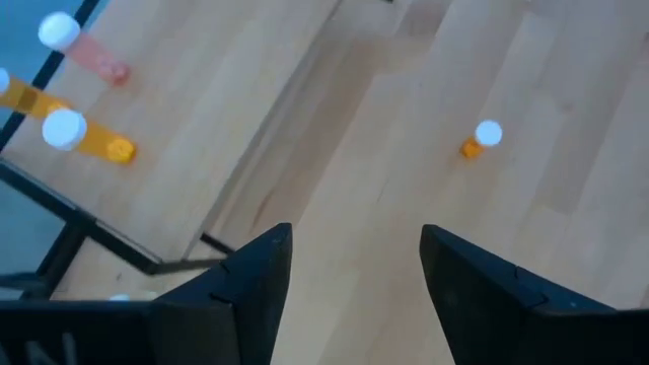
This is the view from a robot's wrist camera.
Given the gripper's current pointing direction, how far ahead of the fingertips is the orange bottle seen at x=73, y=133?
12.1 cm.
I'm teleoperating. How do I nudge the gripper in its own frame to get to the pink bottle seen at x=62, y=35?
Left: 20.0 cm / up: 7.7 cm / forward: 15.7 cm.
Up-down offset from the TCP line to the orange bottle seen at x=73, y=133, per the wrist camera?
Up: 1.4 cm.
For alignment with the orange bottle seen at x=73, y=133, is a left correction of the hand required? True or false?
True.
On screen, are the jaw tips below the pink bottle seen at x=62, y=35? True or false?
True.
